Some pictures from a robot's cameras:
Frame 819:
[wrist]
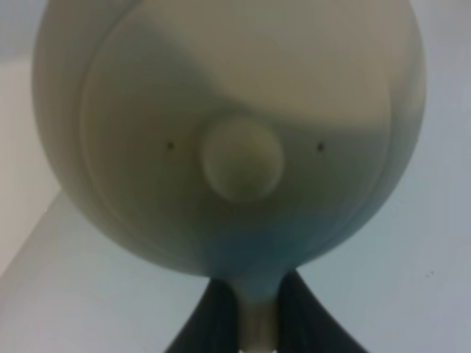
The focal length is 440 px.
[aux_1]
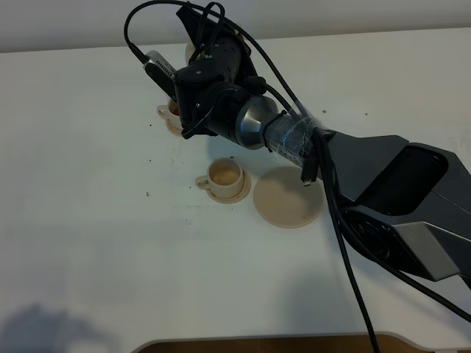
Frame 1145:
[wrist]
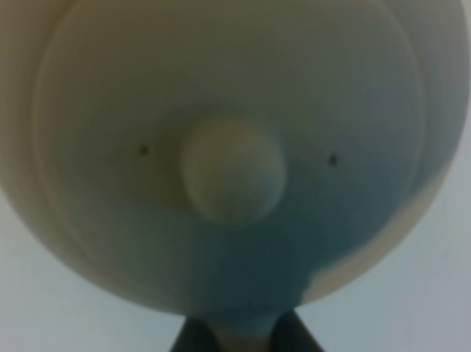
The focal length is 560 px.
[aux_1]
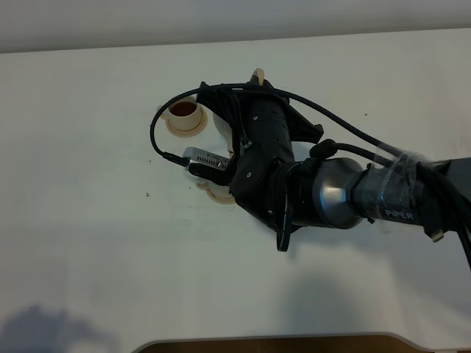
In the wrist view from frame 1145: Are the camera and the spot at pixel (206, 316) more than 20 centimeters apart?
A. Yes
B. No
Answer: B.
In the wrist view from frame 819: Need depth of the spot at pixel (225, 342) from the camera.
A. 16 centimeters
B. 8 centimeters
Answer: B.
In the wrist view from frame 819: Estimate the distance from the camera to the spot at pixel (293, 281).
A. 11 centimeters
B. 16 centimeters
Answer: A.
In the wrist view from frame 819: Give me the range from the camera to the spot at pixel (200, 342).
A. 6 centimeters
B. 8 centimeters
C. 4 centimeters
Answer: B.
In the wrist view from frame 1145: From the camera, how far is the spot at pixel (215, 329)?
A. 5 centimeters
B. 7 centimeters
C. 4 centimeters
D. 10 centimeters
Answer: D.
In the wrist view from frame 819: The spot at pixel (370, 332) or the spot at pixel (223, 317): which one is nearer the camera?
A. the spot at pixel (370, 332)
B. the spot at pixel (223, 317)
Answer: B.
